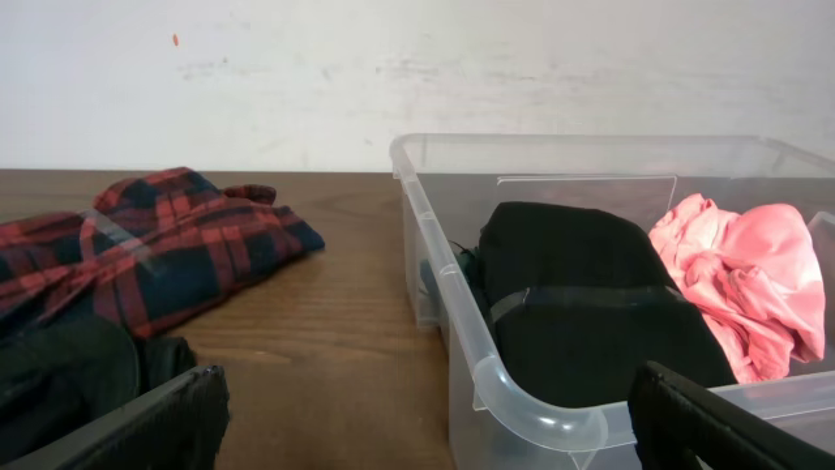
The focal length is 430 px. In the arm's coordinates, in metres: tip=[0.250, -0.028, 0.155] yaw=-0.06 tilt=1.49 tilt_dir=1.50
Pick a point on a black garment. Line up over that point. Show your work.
Black garment: at (76, 367)
Going straight down, the gripper lands: below the image
Error right in the image ≈ -0.187 m
Error up in the image ≈ 0.104 m
Image right, in the arm's axes = (cos(yaw), sin(yaw)) = (cos(-0.06), sin(-0.06)) = (0.998, -0.060)
Image up, in the arm's axes = (-sin(yaw), cos(yaw)) = (0.060, 0.998)
Move = error right × image right + error up × image up = -0.187 × (0.998, -0.060) + 0.104 × (0.060, 0.998) = (-0.180, 0.115) m
New position = tip + move = (0.250, -0.028) + (-0.180, 0.115) = (0.070, 0.087) m
Distance to move = √((-0.180)² + 0.115²) = 0.214 m
Lined up already (within 0.02 m)? 0.214 ≥ 0.02, so no
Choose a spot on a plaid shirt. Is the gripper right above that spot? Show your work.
Plaid shirt: at (137, 261)
Going straight down, the gripper lands: below the image
Error right in the image ≈ -0.209 m
Error up in the image ≈ 0.205 m
Image right, in the arm's axes = (cos(yaw), sin(yaw)) = (cos(-0.06), sin(-0.06)) = (0.998, -0.060)
Image up, in the arm's axes = (-sin(yaw), cos(yaw)) = (0.060, 0.998)
Move = error right × image right + error up × image up = -0.209 × (0.998, -0.060) + 0.205 × (0.060, 0.998) = (-0.196, 0.217) m
New position = tip + move = (0.250, -0.028) + (-0.196, 0.217) = (0.054, 0.189) m
Distance to move = √((-0.196)² + 0.217²) = 0.292 m
Lined up (within 0.02 m)? 0.292 ≥ 0.02, so no
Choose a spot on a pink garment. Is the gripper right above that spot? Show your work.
Pink garment: at (740, 261)
Going straight down, the gripper lands: below the image
Error right in the image ≈ 0.250 m
Error up in the image ≈ 0.199 m
Image right, in the arm's axes = (cos(yaw), sin(yaw)) = (cos(-0.06), sin(-0.06)) = (0.998, -0.060)
Image up, in the arm's axes = (-sin(yaw), cos(yaw)) = (0.060, 0.998)
Move = error right × image right + error up × image up = 0.250 × (0.998, -0.060) + 0.199 × (0.060, 0.998) = (0.261, 0.184) m
New position = tip + move = (0.250, -0.028) + (0.261, 0.184) = (0.511, 0.156) m
Distance to move = √(0.261² + 0.184²) = 0.319 m
Lined up (within 0.02 m)? 0.319 ≥ 0.02, so no
